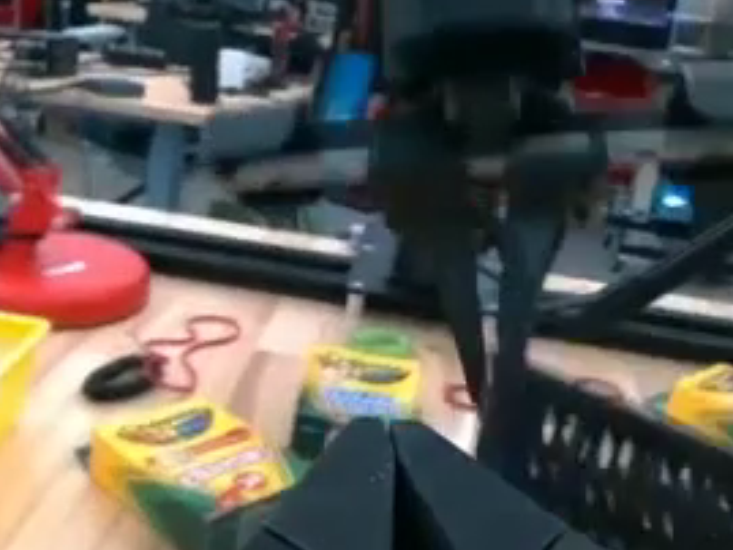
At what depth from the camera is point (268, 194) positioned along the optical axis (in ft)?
0.962

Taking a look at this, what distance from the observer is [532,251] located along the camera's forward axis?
27.0cm

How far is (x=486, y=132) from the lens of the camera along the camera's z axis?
271 millimetres

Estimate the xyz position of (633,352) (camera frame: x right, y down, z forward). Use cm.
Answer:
(21.5, 6.3, 72.7)

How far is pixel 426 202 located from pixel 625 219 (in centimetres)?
354.8

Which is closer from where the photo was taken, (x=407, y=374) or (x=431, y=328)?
(x=407, y=374)

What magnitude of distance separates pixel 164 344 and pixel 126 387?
8.2 cm

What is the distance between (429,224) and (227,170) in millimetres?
67

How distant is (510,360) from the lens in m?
0.269

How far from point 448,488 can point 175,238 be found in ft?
2.388

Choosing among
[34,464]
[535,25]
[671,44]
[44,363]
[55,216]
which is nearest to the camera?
[535,25]

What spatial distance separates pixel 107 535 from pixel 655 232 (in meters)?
3.523

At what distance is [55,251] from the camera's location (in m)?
0.672

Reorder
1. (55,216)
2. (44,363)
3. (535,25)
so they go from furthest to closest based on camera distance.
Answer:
(55,216) > (44,363) > (535,25)

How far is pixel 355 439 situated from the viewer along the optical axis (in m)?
0.097

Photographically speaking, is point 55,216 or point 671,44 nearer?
point 55,216

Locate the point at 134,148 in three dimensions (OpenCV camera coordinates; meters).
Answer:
(-0.712, -0.387, 2.679)

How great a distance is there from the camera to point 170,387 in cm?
55.0

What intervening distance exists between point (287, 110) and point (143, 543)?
226 mm

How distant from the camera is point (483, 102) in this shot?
0.885 ft

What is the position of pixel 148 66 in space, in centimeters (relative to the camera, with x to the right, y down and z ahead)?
(-58.5, -55.6, 234.7)

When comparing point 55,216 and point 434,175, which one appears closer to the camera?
point 434,175

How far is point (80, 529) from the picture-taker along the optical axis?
40.1cm
